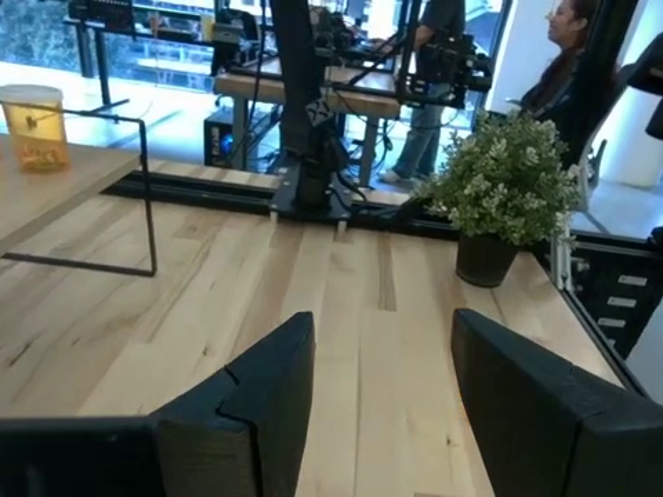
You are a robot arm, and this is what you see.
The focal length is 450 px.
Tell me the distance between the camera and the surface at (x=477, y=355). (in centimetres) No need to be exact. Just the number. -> 9
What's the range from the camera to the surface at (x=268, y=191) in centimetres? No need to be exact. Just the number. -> 77
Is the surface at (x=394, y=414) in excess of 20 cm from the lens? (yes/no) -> Yes
